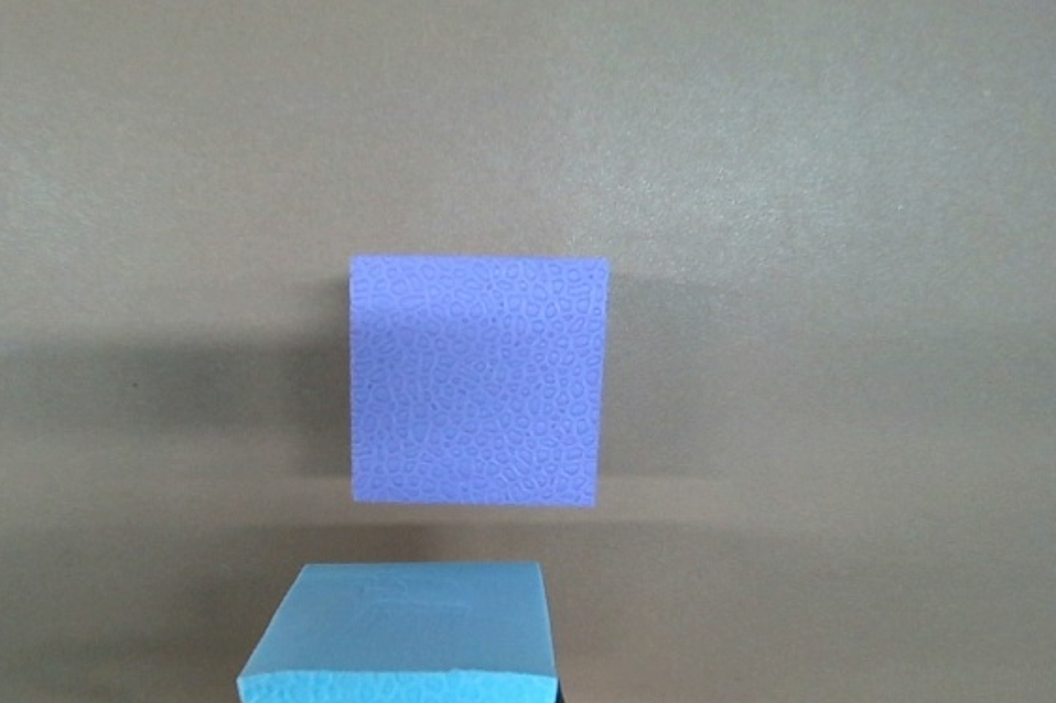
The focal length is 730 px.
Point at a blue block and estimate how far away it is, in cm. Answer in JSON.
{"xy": [399, 685], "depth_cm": 12.5}
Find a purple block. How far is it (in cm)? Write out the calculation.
Pixel: (478, 352)
Edge pixels: (352, 378), (602, 382)
Apparent size = sqrt((602 - 352)^2 + (382 - 378)^2) = 250 px
Real size ≈ 5.9 cm
Depth = focal length * real size / apparent size = 730 * 5.9 / 250 = 17.2 cm
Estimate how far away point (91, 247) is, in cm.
22.5
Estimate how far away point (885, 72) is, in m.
0.207
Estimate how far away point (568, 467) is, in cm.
17.5
